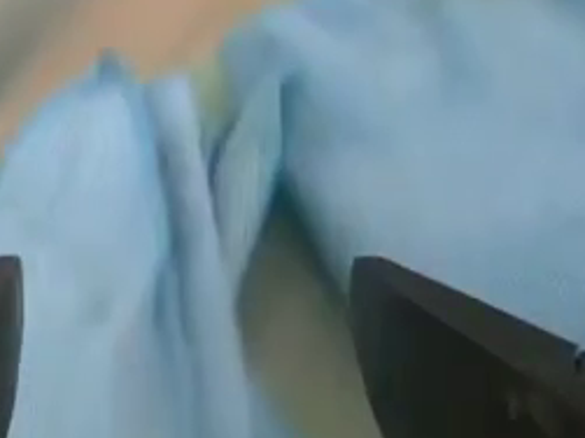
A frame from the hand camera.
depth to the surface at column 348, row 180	23.2 centimetres
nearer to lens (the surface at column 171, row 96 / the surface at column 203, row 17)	the surface at column 171, row 96
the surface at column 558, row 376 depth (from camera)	7.7 centimetres
